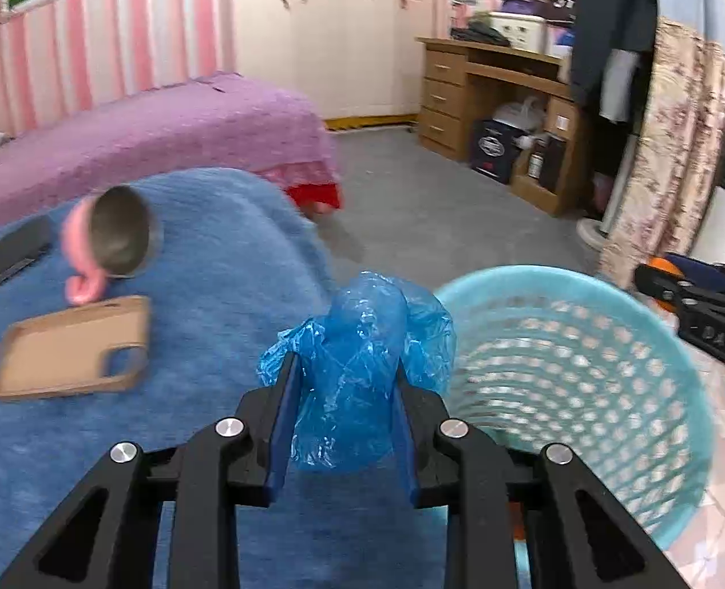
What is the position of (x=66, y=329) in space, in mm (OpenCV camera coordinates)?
(-222, 30, 196)

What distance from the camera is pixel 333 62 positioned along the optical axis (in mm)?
2081

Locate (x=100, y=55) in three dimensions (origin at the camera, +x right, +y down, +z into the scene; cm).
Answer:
(-194.3, -177.4, 163.1)

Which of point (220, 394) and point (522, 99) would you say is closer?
point (220, 394)

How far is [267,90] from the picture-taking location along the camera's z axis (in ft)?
3.508

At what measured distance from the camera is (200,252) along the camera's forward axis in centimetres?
27.2

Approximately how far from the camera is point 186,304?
0.227 meters

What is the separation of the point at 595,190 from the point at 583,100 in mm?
551

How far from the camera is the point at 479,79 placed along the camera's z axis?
5.409 feet

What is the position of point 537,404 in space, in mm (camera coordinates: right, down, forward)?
(196, 124, 350)

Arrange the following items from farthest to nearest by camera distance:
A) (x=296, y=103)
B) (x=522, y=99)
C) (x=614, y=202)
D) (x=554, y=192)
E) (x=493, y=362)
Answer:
(x=522, y=99)
(x=554, y=192)
(x=614, y=202)
(x=296, y=103)
(x=493, y=362)

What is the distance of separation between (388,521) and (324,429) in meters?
0.067

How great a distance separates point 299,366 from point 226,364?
0.349ft

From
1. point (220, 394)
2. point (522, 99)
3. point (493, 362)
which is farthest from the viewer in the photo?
point (522, 99)

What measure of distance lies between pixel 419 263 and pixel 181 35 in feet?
8.267

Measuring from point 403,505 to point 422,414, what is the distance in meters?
0.087

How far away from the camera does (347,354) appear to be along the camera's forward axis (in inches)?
4.40

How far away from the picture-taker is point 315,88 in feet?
7.056

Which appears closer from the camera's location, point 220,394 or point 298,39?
point 220,394

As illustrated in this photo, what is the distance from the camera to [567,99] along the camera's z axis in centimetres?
117.5

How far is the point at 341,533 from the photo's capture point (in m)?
0.128

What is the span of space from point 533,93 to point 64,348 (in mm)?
2037

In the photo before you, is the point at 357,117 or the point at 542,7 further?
the point at 357,117
